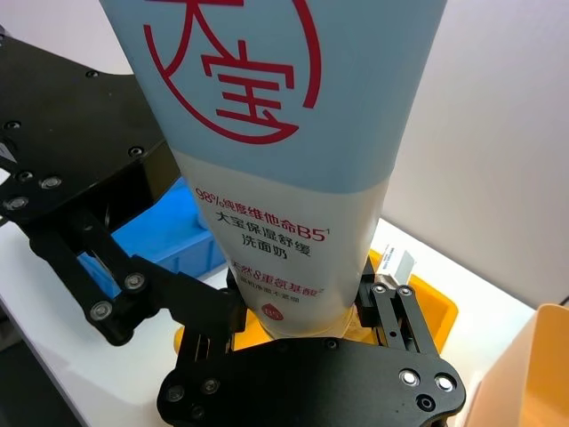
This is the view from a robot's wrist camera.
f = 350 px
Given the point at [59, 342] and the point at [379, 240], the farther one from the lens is the point at [379, 240].
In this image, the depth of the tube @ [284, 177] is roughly 8cm.
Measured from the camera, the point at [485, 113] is 45cm away.
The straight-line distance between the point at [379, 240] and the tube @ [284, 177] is 49cm.
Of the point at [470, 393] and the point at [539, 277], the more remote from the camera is the point at [539, 277].
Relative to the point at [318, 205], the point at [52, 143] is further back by 2cm.
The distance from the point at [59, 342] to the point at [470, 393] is 42cm.
